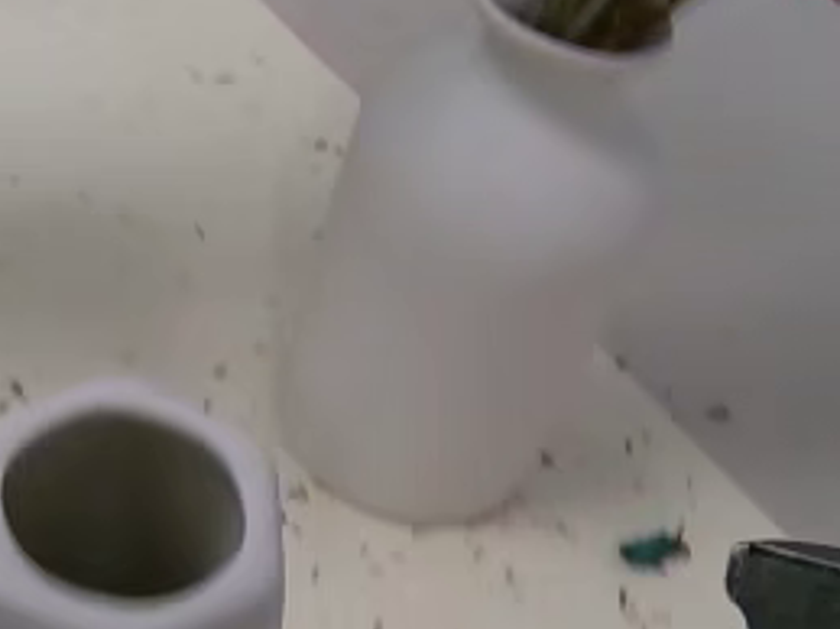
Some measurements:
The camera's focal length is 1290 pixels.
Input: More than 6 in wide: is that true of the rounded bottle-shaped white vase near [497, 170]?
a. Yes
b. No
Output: b
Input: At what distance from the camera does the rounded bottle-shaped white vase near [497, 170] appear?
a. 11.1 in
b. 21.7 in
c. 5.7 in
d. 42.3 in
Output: a
